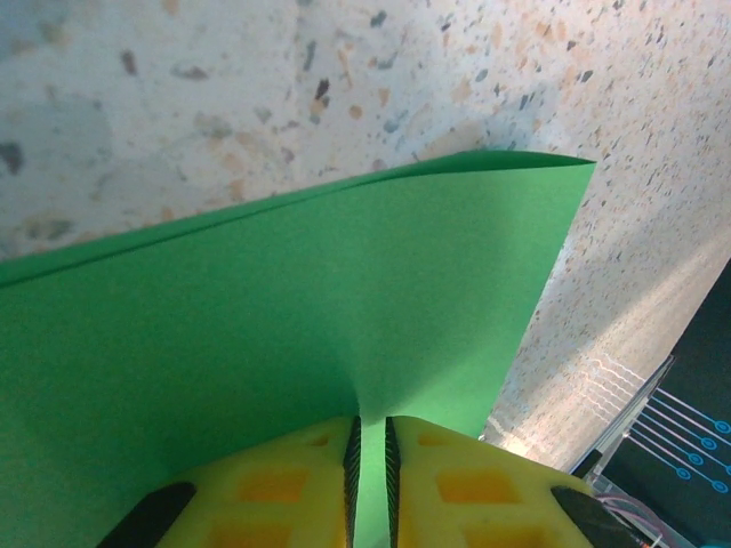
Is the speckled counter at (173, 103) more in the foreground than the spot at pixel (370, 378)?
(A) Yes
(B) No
(A) Yes
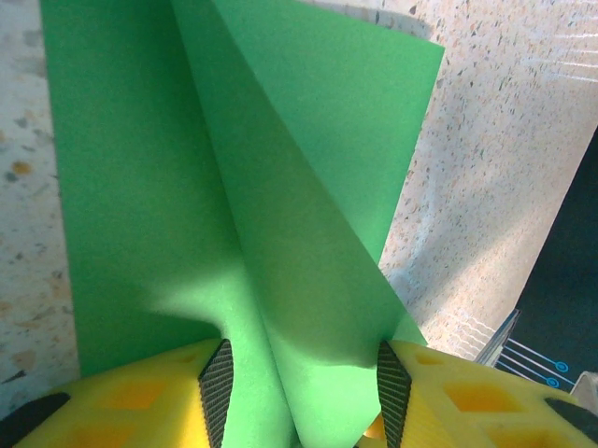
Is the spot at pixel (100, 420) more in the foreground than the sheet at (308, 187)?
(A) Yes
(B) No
(A) Yes
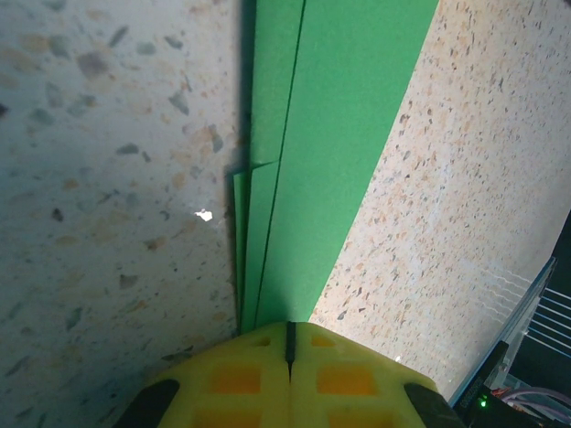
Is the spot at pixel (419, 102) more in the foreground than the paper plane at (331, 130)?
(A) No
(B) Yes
(A) No
